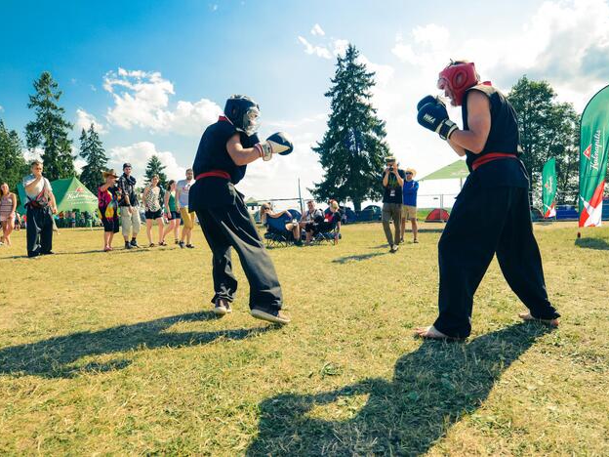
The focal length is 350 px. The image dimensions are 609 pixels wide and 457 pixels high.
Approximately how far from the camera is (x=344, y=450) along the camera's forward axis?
5.43 ft

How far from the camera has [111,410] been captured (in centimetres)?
214

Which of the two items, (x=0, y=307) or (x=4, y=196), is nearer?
(x=0, y=307)

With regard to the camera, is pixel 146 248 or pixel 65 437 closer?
pixel 65 437

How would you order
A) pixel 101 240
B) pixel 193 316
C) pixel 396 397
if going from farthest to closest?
1. pixel 101 240
2. pixel 193 316
3. pixel 396 397

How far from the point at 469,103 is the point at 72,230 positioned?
29611 millimetres

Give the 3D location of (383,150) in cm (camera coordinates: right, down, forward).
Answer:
(821, -803, 3617)

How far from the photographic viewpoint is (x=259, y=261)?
3.41 m

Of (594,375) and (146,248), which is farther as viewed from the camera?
(146,248)

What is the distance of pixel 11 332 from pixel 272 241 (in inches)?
353

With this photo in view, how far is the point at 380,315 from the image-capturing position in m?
3.64

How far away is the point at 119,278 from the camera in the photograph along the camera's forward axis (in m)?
6.19

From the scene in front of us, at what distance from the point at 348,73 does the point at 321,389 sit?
131 feet

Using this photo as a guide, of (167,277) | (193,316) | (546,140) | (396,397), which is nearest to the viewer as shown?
(396,397)

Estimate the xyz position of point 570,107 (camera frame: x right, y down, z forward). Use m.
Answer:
(32.78, -14.82, 41.57)

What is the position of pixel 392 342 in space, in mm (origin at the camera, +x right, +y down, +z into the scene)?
(749, 958, 2932)

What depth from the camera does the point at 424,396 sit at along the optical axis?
80.7 inches

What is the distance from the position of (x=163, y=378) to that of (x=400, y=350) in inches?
69.0

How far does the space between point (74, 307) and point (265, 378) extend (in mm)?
3346

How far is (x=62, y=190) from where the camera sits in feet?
99.6

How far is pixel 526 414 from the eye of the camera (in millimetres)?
1837

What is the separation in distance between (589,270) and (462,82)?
4.46 metres

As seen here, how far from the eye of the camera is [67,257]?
912 centimetres
